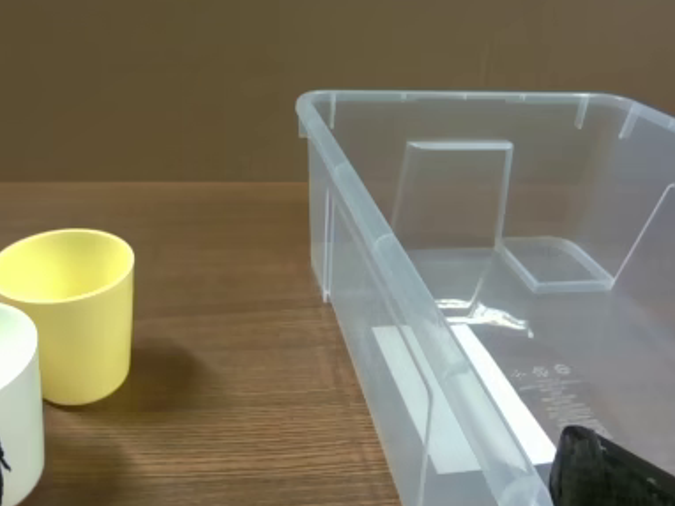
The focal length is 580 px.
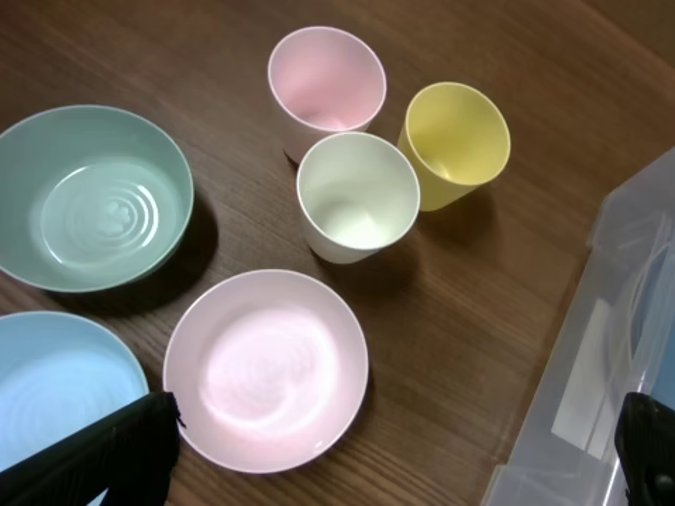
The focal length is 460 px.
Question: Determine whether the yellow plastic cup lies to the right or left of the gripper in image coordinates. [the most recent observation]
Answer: right

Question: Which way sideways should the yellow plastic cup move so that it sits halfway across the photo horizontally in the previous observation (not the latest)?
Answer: right

